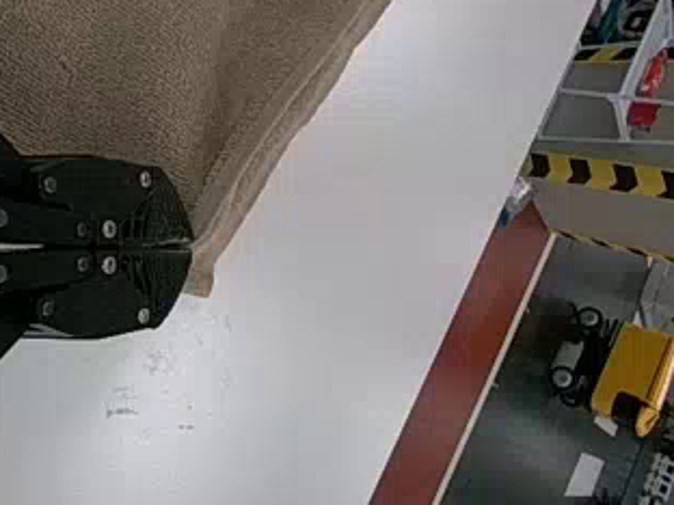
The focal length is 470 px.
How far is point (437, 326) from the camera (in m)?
0.494
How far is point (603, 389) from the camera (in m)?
3.447
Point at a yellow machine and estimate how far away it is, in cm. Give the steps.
Pixel: (638, 372)
Opposite edges: (622, 416), (656, 330)
Span in pixels = √((656 - 622)² + (416 - 330)²) = 92 px
Physical span ≈ 68.7 cm
Distance = focal length · physical span / span in pixels = 470 · 68.7 / 92 = 351.0 cm
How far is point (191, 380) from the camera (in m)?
0.288
